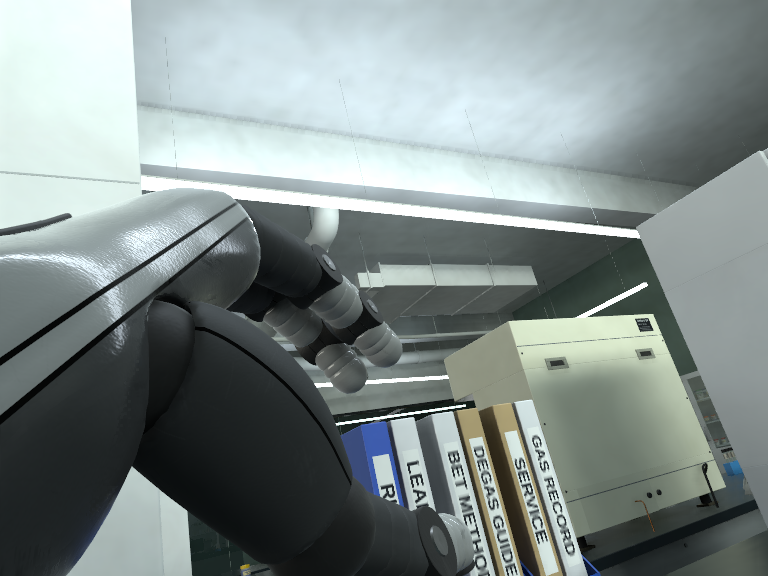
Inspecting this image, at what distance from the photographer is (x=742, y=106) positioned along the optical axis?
18.022 feet

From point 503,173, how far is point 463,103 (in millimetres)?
1050

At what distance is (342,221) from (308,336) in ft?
18.966

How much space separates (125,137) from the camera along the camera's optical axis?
41.68 inches

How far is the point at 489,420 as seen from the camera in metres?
0.674

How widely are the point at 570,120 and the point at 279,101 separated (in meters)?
2.754

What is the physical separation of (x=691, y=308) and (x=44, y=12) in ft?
4.836

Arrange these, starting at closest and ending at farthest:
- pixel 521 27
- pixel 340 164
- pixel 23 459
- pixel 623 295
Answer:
pixel 23 459 → pixel 521 27 → pixel 340 164 → pixel 623 295

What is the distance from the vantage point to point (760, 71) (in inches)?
196.77

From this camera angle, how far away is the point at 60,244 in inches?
2.95

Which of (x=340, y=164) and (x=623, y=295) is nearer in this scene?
(x=340, y=164)

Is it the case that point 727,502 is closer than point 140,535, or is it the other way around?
point 140,535

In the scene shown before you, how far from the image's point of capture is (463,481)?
605 mm

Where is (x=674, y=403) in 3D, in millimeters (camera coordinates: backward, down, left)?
(-1984, 427, -1073)

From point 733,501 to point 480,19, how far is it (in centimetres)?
324.2

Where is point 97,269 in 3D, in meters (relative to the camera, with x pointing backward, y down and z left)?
(-0.075, -0.003, 0.040)

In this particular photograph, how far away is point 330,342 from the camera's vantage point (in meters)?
0.196

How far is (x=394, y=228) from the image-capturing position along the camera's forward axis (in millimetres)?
6326

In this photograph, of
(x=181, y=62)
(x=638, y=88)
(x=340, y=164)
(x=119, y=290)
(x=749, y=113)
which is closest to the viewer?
(x=119, y=290)

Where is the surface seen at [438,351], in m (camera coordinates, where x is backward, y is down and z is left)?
(-10.087, 1.193, -1.024)

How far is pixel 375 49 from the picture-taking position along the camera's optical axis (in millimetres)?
3768

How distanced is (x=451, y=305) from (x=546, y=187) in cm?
236.8

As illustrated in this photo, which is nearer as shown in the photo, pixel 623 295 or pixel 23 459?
pixel 23 459
